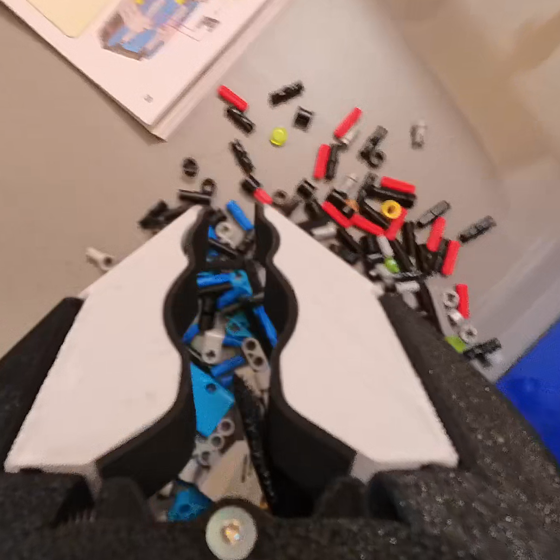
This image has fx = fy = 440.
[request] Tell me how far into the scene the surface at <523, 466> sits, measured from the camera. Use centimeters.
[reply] 6.8 centimeters
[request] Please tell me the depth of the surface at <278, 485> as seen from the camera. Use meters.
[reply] 0.193 meters
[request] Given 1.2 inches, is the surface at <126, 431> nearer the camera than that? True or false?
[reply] false
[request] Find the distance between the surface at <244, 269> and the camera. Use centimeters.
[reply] 20.2 centimeters
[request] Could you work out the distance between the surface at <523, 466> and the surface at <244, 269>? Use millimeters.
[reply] 148 millimeters
